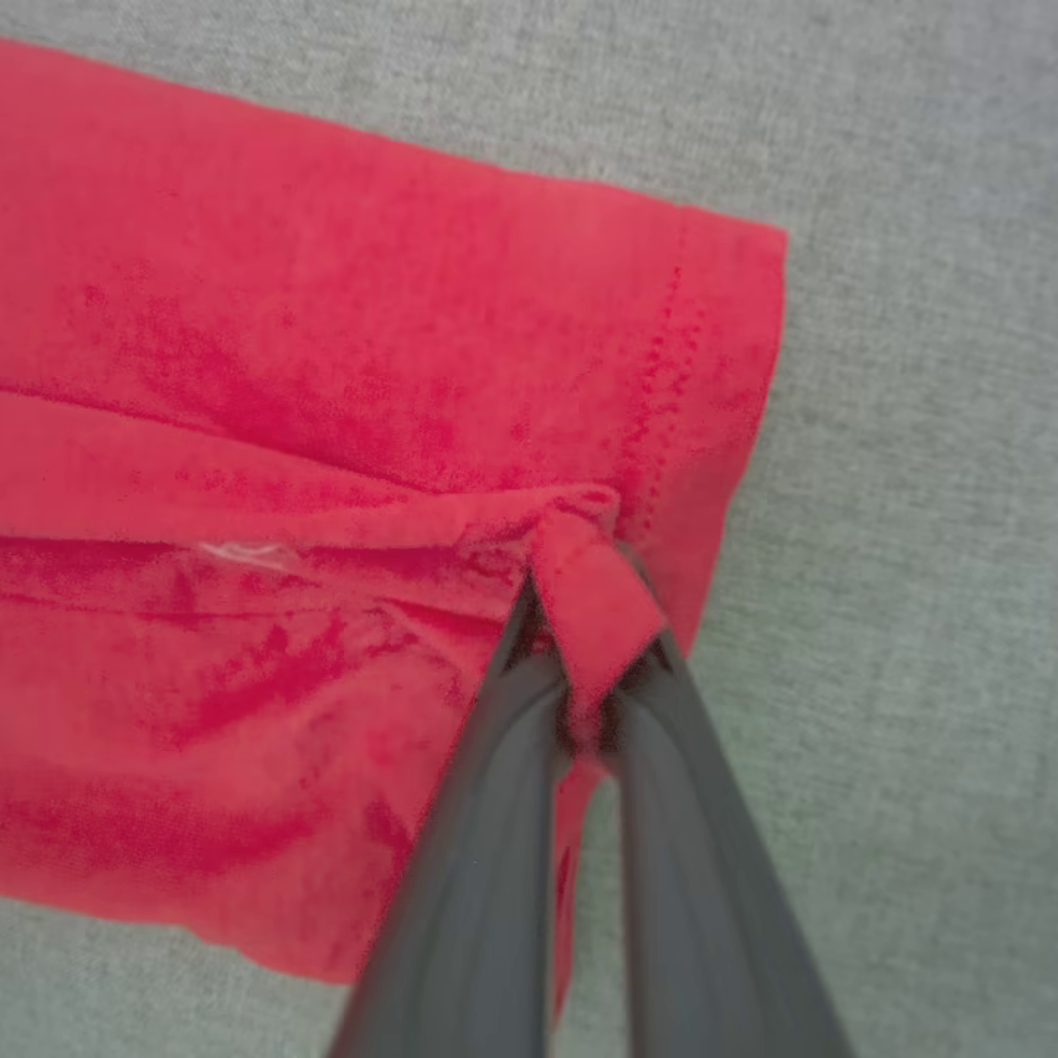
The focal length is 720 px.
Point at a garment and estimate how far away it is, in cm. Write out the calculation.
Pixel: (150, 376)
Opposite edges: (33, 899), (227, 100)
Size in pixels = √((227 − 33)² + (899 − 100)²) = 822 px
True size ≈ 13.7 cm
Depth = focal length × true size ÷ size in pixels = 720 × 13.7 ÷ 822 = 12.0 cm
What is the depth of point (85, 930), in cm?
12.1
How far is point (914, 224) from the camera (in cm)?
12.1
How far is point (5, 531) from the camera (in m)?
0.11
